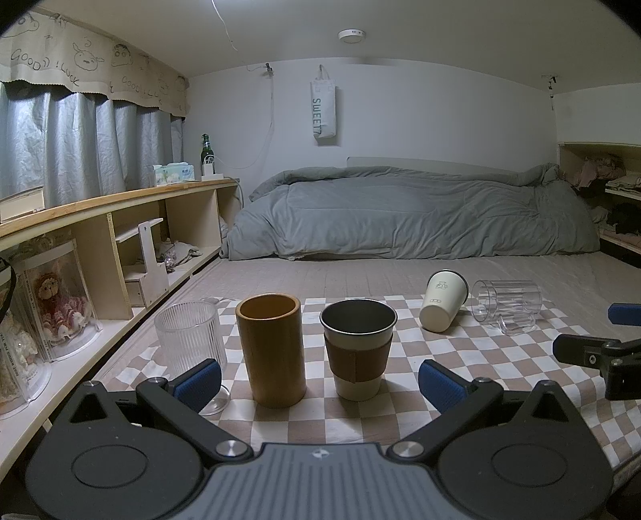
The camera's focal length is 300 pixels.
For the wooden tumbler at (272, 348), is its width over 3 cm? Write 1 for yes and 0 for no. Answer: 1
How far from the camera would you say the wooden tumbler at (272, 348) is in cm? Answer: Approximately 30 cm
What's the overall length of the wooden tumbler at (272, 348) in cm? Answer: Approximately 14 cm
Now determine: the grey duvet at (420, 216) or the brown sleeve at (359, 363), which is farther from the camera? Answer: The grey duvet
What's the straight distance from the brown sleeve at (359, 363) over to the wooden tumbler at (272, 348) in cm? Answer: Approximately 9 cm
